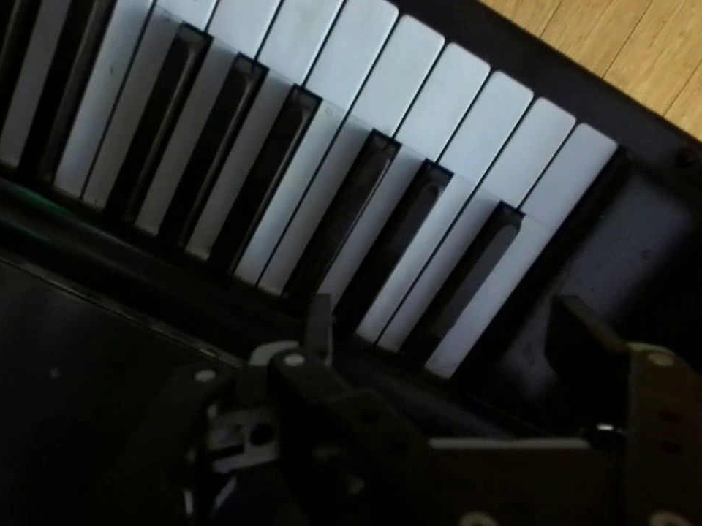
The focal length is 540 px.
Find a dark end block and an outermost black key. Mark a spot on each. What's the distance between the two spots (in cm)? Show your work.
Dark end block: at (599, 271), depth ≈ 26.4 cm
Outermost black key: at (479, 267), depth ≈ 26.6 cm
Gap in the image plane ≈ 5.9 cm
Depth gap = 26.6 − 26.4 = 0.2 cm
Total distance = √(gap in the image plane² + depth gap²) = √(5.9² + 0.2²) = 5.9 cm
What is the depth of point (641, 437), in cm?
8.8
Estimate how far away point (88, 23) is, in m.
0.227
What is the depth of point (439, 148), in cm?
25.3
